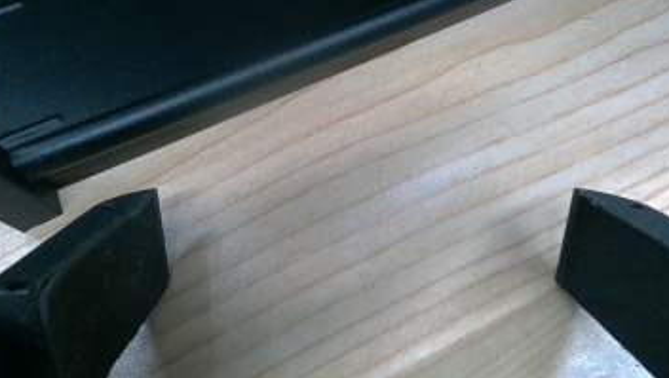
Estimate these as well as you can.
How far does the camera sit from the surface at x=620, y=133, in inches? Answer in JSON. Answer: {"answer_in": 6.7}
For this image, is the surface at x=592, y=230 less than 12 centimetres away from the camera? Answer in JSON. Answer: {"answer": true}
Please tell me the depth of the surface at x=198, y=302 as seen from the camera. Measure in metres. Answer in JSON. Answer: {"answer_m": 0.142}
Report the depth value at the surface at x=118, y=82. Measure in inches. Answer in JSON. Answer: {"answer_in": 5.8}
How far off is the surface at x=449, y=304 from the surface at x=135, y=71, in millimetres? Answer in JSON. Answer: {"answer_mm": 141}
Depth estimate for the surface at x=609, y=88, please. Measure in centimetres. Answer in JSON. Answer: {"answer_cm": 17.9}
